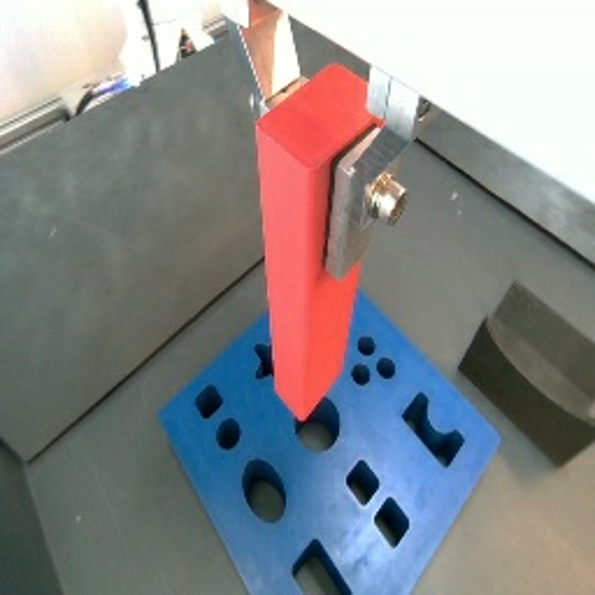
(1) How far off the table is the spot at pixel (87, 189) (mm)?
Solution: It's 136 millimeters up.
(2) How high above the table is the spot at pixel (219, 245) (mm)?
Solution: Its height is 39 millimeters.
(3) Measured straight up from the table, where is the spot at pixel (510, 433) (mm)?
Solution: Its height is 0 millimeters.
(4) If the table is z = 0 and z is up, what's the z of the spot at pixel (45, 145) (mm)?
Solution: Its height is 175 millimeters.
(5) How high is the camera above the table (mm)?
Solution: It's 375 millimeters up.
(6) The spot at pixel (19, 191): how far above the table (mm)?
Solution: Its height is 162 millimeters.
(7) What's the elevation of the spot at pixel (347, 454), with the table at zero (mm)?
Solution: Its height is 50 millimeters.
